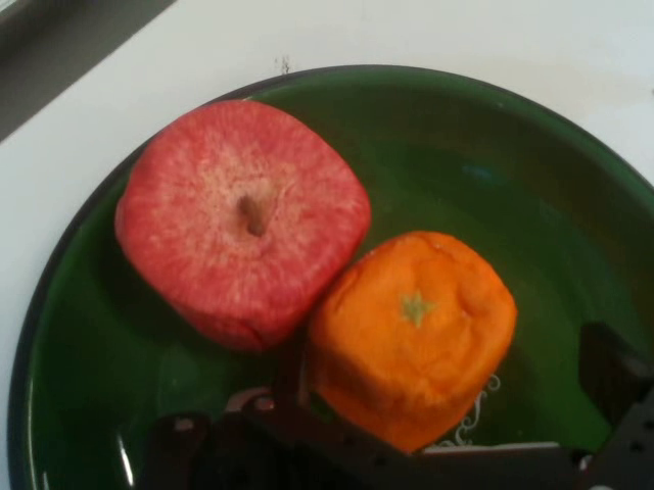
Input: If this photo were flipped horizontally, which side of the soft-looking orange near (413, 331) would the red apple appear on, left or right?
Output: right
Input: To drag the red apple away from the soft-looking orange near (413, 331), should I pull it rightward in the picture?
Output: no
